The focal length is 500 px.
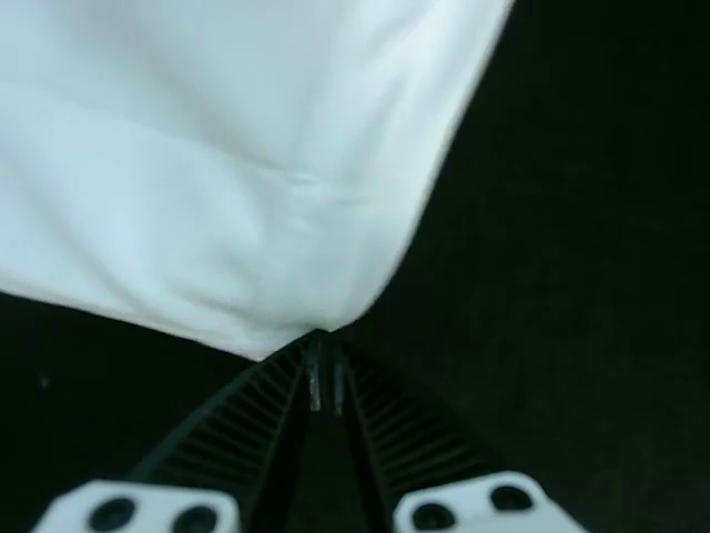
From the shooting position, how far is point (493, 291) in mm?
145

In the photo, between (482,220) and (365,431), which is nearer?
(365,431)

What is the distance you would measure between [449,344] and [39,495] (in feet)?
0.47

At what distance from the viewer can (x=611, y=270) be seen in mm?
143

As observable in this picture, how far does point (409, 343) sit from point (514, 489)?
74mm

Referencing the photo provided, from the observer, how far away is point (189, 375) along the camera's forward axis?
0.15 meters

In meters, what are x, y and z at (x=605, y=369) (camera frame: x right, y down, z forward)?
(0.069, 0.030, 0.149)

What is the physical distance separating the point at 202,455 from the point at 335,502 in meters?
0.09

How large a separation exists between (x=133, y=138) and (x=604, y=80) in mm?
131

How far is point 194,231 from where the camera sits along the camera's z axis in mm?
144

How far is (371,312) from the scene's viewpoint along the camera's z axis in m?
0.14

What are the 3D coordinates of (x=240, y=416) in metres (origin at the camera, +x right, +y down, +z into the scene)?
(-0.025, 0.029, 0.097)

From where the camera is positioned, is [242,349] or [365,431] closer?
[365,431]

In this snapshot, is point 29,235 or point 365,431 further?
point 29,235

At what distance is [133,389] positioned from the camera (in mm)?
154

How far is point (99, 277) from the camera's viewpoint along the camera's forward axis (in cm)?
14.2

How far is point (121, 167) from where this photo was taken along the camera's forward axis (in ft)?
0.47

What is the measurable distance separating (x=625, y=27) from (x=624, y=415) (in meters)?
0.11

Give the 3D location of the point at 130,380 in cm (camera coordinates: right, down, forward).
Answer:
(-7.4, 3.5, 15.4)

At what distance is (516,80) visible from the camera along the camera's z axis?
134mm
